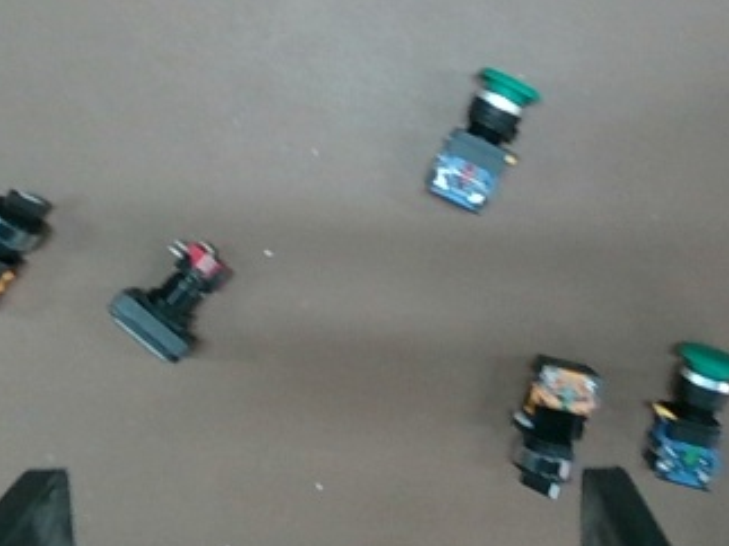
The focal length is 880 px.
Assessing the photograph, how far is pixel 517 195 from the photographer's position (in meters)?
0.515

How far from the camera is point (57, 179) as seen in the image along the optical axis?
51.7 cm

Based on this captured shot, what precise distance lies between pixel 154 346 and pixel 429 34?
239 mm

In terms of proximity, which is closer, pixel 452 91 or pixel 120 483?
pixel 452 91

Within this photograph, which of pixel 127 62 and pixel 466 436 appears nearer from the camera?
pixel 127 62

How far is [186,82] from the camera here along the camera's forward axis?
507mm

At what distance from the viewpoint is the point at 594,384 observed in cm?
50.9

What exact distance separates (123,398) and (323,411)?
4.76 inches

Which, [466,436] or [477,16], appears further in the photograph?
[466,436]

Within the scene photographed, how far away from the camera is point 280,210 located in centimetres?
51.8

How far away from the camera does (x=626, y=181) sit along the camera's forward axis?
0.512 m

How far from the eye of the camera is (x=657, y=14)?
0.496 meters

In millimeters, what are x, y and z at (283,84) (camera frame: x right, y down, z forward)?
(-48, -111, 506)

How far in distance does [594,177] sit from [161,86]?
0.857ft

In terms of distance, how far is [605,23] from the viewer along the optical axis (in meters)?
0.498

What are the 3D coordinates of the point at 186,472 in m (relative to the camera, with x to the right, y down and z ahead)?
(-0.107, 0.119, 0.545)

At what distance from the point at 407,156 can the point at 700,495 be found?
273mm

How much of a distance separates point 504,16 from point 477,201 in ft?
0.365

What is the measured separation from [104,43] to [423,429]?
297mm

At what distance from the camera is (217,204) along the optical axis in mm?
518

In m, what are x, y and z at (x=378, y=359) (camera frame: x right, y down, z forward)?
(0.008, 0.051, 0.531)
